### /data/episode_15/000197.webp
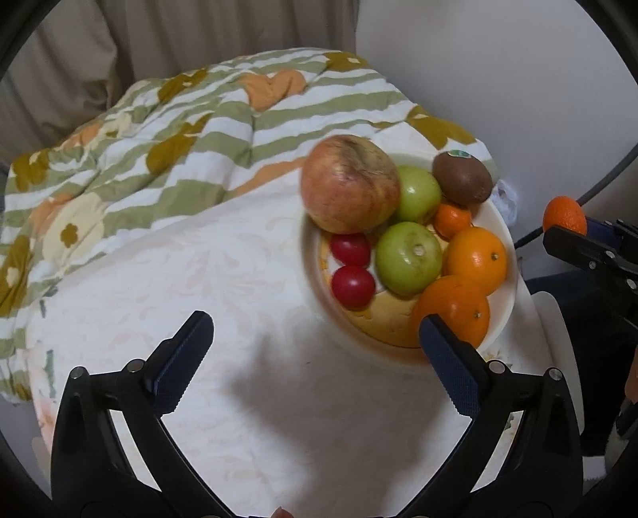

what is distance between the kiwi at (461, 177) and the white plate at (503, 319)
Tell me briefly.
It's about 11.9 centimetres.

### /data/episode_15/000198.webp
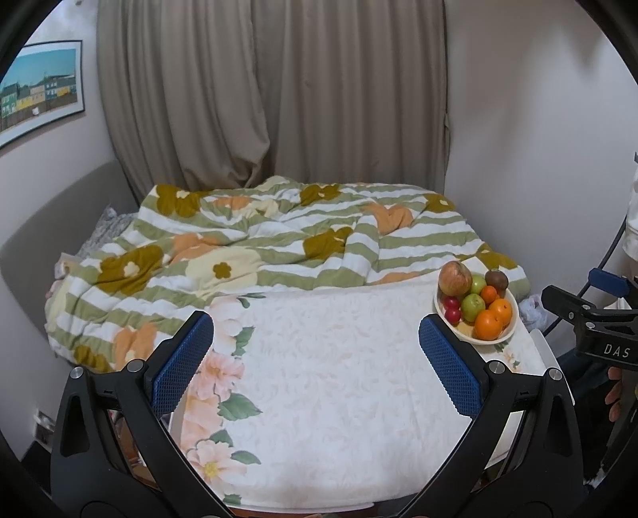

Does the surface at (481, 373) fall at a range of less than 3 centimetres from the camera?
No.

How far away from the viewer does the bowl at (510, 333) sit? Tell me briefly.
I'd say 32.6 centimetres.

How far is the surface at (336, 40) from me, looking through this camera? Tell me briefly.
Maybe 102.3 centimetres.

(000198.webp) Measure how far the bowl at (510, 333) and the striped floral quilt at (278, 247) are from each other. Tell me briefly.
They're about 78.7 centimetres apart.

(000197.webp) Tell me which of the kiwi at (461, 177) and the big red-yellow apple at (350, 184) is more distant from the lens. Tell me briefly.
The kiwi.

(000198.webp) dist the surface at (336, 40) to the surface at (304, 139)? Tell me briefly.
65.8 centimetres

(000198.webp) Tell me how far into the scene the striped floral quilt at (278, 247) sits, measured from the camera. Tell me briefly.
Around 91.4 centimetres.

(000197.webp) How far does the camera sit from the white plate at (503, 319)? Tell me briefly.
Maybe 14.6 centimetres.

